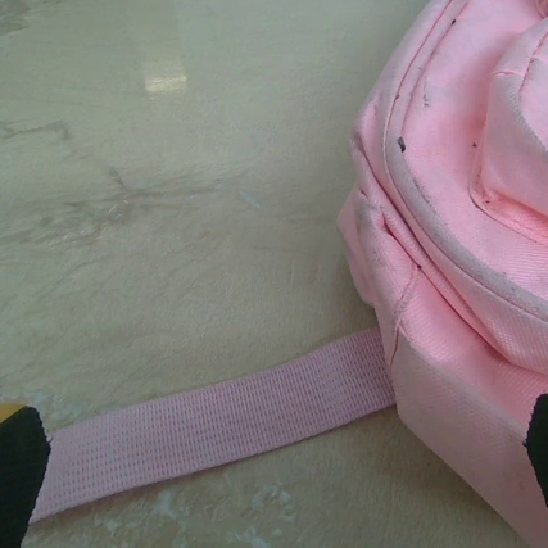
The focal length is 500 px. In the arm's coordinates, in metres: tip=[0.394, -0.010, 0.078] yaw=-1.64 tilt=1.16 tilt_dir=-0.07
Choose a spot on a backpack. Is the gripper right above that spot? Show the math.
Backpack: at (539, 189)
Spot straight below the gripper: (293, 509)
Offset right in the picture ≈ 0.065 m
Offset up in the picture ≈ 0.061 m
Picture right, in the arm's axes = (cos(yaw), sin(yaw)) = (cos(-1.64), sin(-1.64)) = (-0.069, -0.998)
Picture up, in the arm's axes = (-sin(yaw), cos(yaw)) = (0.998, -0.069)
Move = offset right * picture right + offset up * picture up = 0.065 * (-0.069, -0.998) + 0.061 * (0.998, -0.069) = (0.056, -0.069) m
New position = tip + move = (0.394, -0.010) + (0.056, -0.069) = (0.450, -0.079) m
Distance to move = sqrt(0.056^2 + (-0.069)^2) = 0.089 m
Lined up (within 0.02 m)? 0.089 >= 0.02, so no
